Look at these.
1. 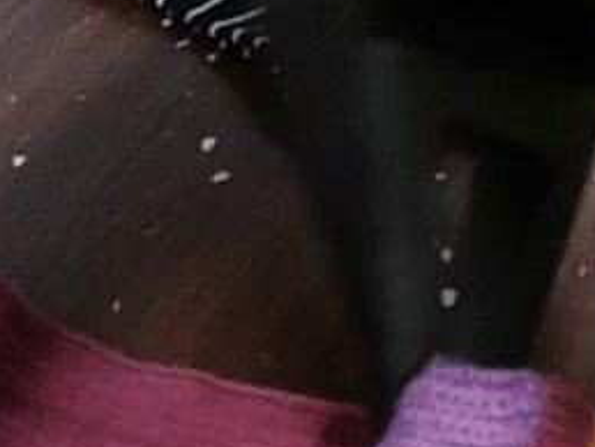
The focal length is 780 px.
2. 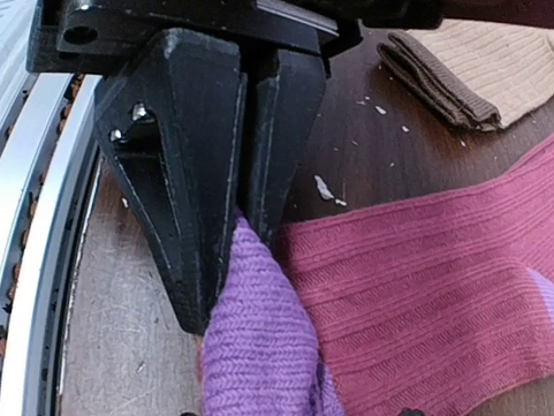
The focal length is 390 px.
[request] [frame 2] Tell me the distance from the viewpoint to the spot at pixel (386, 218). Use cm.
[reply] 13.9
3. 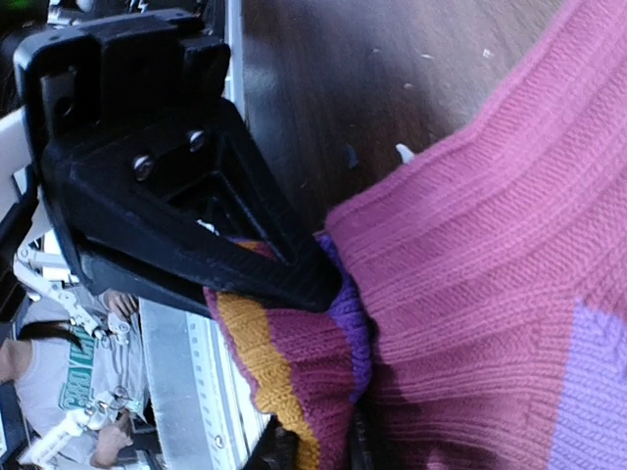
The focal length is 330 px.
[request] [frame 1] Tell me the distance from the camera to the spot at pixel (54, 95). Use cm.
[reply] 17.5
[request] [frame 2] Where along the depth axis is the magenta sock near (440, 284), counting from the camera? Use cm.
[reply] 12.9
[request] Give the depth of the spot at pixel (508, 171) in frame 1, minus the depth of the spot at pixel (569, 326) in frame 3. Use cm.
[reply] 7.6
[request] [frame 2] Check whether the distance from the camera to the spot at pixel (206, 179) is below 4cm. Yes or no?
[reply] No
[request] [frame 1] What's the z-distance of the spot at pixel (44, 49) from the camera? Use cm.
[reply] 18.5
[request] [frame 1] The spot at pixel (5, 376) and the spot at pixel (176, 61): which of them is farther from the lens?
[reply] spot at pixel (176, 61)
